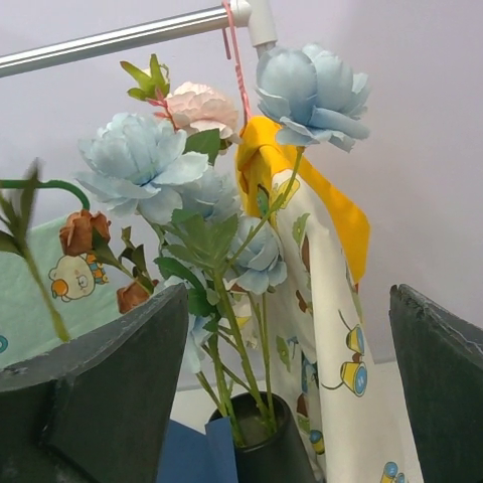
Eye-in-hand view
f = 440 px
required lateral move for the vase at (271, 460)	Left.
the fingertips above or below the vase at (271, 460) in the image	Above.
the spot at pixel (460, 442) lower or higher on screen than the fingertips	Lower.
